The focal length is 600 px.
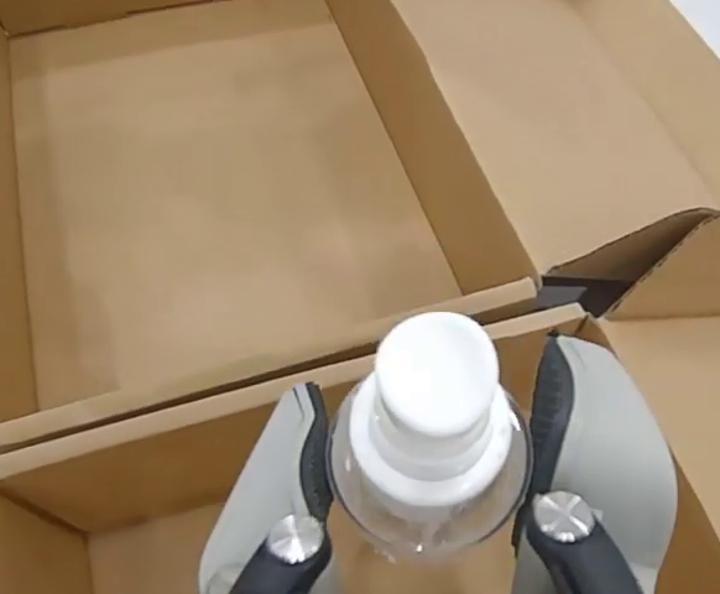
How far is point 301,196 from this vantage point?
13.47 inches

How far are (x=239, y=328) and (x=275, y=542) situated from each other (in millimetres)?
216

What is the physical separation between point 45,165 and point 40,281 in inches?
3.10

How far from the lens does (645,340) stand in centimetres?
21.6

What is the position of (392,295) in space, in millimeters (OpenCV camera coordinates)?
(14, 0, 304)

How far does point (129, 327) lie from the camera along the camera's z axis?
0.299 metres

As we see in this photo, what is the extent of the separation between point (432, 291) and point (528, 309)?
84 mm

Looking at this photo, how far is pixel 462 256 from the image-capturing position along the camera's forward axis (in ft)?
0.967

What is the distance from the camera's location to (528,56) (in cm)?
35.6

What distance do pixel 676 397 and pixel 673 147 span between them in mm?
248

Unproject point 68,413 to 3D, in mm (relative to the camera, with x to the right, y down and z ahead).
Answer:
(-96, 39, 204)

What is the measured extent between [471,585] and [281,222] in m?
0.207

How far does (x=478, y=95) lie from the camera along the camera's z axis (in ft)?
0.975

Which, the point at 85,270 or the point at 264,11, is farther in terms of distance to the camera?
the point at 264,11

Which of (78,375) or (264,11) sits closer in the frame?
(78,375)

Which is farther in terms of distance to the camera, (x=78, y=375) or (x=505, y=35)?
(x=505, y=35)

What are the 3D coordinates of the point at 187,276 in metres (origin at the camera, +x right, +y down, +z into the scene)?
(-0.086, -0.008, 0.314)

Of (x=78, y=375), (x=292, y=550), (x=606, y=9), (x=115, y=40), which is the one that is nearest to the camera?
(x=292, y=550)

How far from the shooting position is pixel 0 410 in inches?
9.34

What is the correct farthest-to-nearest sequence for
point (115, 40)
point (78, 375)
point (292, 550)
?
point (115, 40)
point (78, 375)
point (292, 550)

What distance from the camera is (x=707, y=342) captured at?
0.751ft

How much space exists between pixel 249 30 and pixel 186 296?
0.206m

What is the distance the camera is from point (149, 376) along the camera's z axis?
0.283 m
